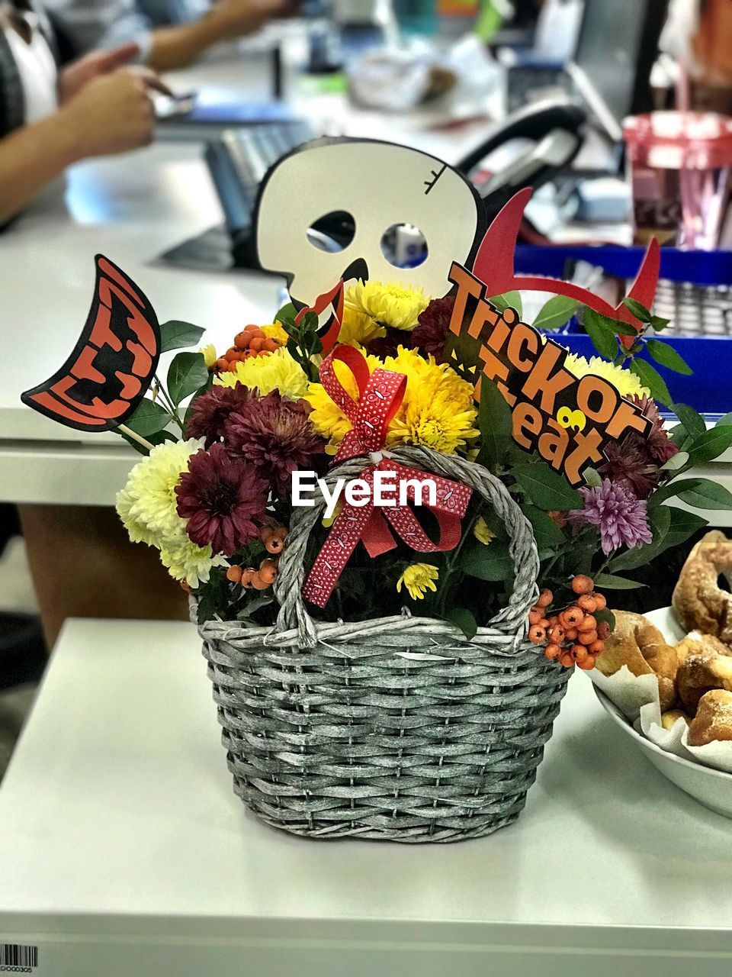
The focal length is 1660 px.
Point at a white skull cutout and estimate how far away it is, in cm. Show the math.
Pixel: (373, 213)
Edges: (256, 219), (482, 213)
Size in the image = sqrt((482 - 256)^2 + (219 - 213)^2) = 226 px
True size ≈ 15.9 cm
Distance from the camera = focal length * true size / size in the image = 1660 * 15.9 / 226 = 116.8 cm
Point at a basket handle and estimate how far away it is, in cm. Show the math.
Pixel: (438, 467)
Edges: (280, 559), (530, 526)
Size in the image = sqrt((530 - 280)^2 + (559 - 526)^2) = 252 px
True size ≈ 15.9 cm
Distance from the camera = focal length * true size / size in the image = 1660 * 15.9 / 252 = 104.7 cm
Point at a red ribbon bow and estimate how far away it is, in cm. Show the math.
Pixel: (369, 514)
Edges: (357, 349), (380, 553)
Size in the image = sqrt((380 - 357)^2 + (553 - 349)^2) = 205 px
True size ≈ 12.7 cm
Distance from the camera = focal length * true size / size in the image = 1660 * 12.7 / 205 = 102.8 cm
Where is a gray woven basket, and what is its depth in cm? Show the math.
Pixel: (386, 702)
Edges: (229, 752), (542, 656)
Size in the image = sqrt((542 - 229)^2 + (752 - 656)^2) = 327 px
True size ≈ 22.0 cm
Distance from the camera = focal length * true size / size in the image = 1660 * 22.0 / 327 = 111.7 cm
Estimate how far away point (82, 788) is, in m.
1.252
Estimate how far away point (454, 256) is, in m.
1.154
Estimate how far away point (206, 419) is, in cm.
105.4
